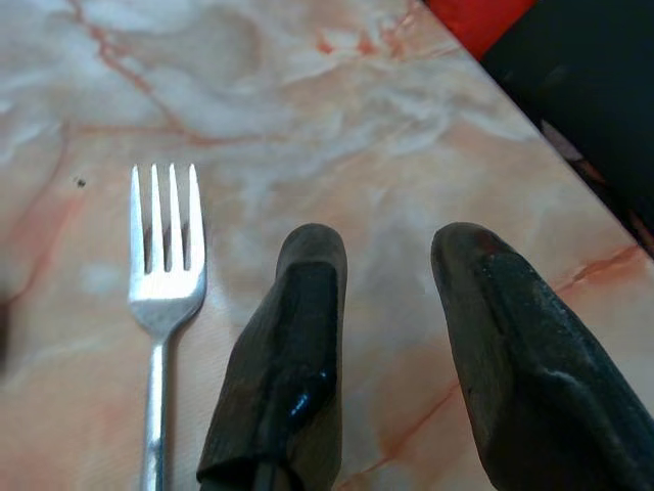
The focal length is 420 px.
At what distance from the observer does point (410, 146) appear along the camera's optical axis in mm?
183

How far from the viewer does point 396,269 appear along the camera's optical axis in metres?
0.147

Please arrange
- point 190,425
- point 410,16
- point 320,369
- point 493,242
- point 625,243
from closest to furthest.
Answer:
point 320,369 < point 493,242 < point 190,425 < point 625,243 < point 410,16

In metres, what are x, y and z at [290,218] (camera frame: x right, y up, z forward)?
(-0.013, 0.008, 0.153)

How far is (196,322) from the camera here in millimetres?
126

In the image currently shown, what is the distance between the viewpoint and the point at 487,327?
66 millimetres

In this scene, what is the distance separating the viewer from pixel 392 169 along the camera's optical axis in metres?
0.174

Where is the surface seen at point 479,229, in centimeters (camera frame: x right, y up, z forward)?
(3.4, 0.2, 9.2)

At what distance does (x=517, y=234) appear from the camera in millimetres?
164

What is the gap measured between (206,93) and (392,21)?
0.402ft

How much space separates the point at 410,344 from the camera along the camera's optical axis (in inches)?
5.18

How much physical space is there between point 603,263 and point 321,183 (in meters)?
0.117

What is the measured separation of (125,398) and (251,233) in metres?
0.064

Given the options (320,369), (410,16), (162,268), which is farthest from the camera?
(410,16)

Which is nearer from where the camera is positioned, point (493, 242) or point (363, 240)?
point (493, 242)

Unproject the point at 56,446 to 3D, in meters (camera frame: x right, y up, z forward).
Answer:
(-0.068, -0.052, 0.104)

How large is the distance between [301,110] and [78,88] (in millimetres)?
94

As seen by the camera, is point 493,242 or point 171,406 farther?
point 171,406

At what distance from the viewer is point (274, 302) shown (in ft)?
0.229

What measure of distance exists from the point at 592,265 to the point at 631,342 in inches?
1.22

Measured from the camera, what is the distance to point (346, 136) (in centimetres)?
18.1

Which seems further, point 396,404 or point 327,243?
point 396,404

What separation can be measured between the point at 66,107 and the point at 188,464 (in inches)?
5.66
